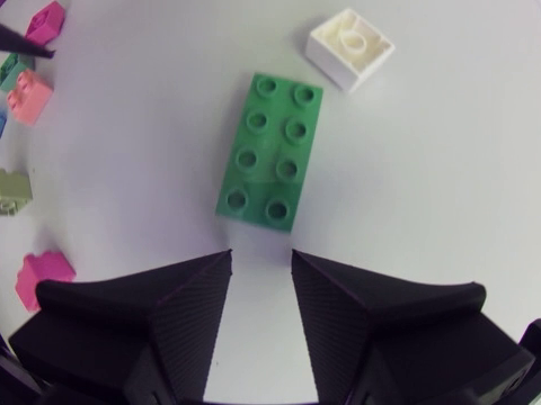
[request] In the real world, how wide is the green brick at pixel (272, 151)? (in centimetres) Number only.
[reply] 3.0
[request] What's the distance from my viewpoint to the green brick at pixel (272, 151)? (in centimetres) Number only.
[reply] 10.0
